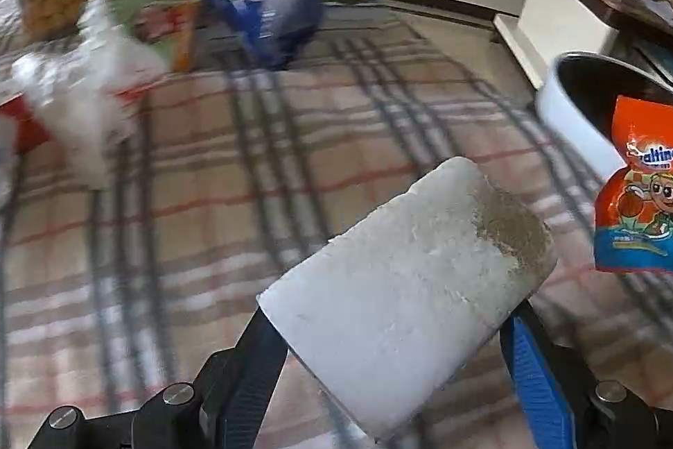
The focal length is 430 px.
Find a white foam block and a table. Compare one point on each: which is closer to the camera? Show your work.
White foam block: pixel (409, 279), depth ≈ 10.6 cm
Table: pixel (42, 279), depth ≈ 12.9 cm
Comparison: 10.6 < 12.9
Closer: white foam block
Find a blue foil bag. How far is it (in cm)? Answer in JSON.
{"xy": [263, 3], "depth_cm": 21.5}
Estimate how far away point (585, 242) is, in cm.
20.5
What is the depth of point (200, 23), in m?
0.23
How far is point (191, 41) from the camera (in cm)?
23.1
